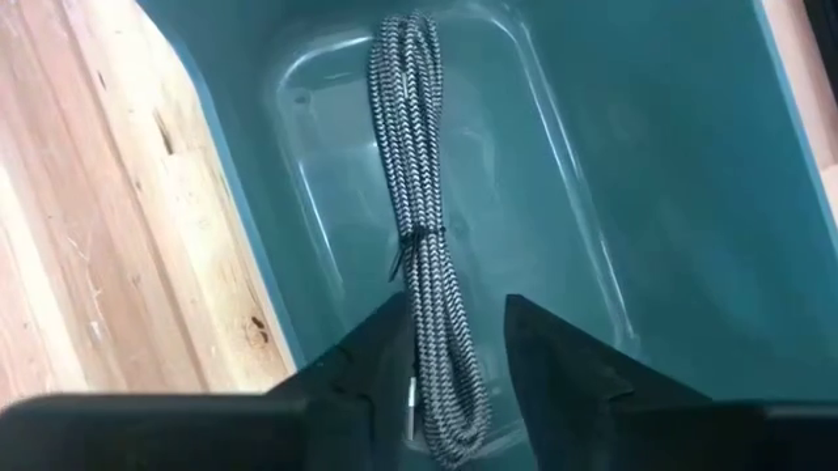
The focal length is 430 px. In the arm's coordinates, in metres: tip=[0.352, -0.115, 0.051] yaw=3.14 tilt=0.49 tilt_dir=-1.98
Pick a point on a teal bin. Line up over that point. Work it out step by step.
Teal bin: pixel (585, 226)
Where the gripper would land: (425, 299)
Error right in the picture ≈ 0.067 m
Error up in the picture ≈ 0.028 m
Picture right, in the arm's axes = (cos(yaw), sin(yaw)) = (cos(3.14), sin(3.14)) = (-1.000, 0.002)
Picture up, in the arm's axes = (-sin(yaw), cos(yaw)) = (-0.002, -1.000)
Move = error right * picture right + error up * picture up = 0.067 * (-1.000, 0.002) + 0.028 * (-0.002, -1.000) = (-0.067, -0.028) m
Goal = tip + move = (0.352, -0.115) + (-0.067, -0.028) = (0.285, -0.143) m
Length of the move = sqrt((-0.067)^2 + (-0.028)^2) = 0.073 m
Lined up to begin with (within 0.02 m)? 0.073 >= 0.02, so no
